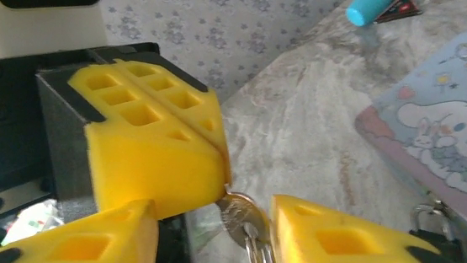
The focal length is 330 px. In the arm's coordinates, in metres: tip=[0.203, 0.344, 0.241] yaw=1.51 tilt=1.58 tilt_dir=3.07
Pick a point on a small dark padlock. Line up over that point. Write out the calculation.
Small dark padlock: pixel (426, 221)
Where the gripper would land: (213, 212)
Offset right in the picture ≈ 0.053 m
Offset up in the picture ≈ 0.124 m, ignoring height (the point only appears below the landing spot because of the viewpoint)
Picture right, in the arm's axes = (cos(yaw), sin(yaw)) = (cos(1.51), sin(1.51)) = (0.061, 0.998)
Picture up, in the arm's axes = (-sin(yaw), cos(yaw)) = (-0.998, 0.061)
Move = offset right × picture right + offset up × picture up = 0.053 × (0.061, 0.998) + 0.124 × (-0.998, 0.061) = (-0.121, 0.060) m
Target = tip + move = (0.203, 0.344) + (-0.121, 0.060) = (0.082, 0.404) m
Distance to move = √((-0.121)² + 0.060²) = 0.135 m
Already lined up (within 0.02 m)? 0.135 ≥ 0.02, so no
